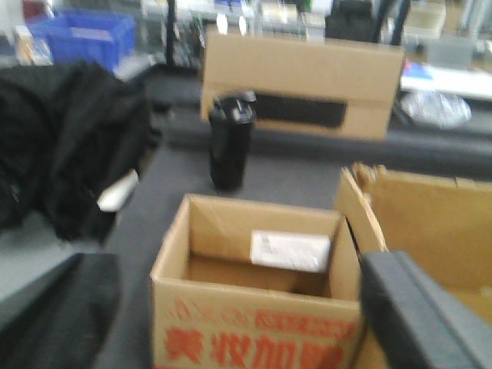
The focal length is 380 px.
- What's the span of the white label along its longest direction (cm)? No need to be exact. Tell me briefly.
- Around 10cm long.
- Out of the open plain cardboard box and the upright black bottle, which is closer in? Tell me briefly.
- the open plain cardboard box
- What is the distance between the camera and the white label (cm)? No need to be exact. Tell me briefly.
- 49cm or so.
